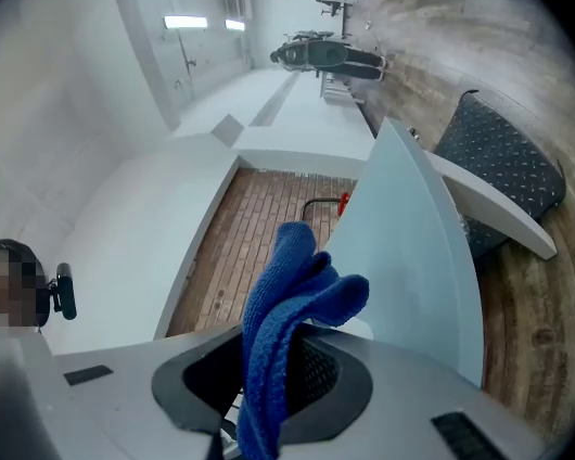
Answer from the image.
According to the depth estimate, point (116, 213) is 96.5 centimeters from the camera.
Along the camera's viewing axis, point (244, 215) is 113.3 centimeters out.
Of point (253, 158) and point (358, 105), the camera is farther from point (358, 105).
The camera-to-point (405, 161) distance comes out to 14.5 centimeters.
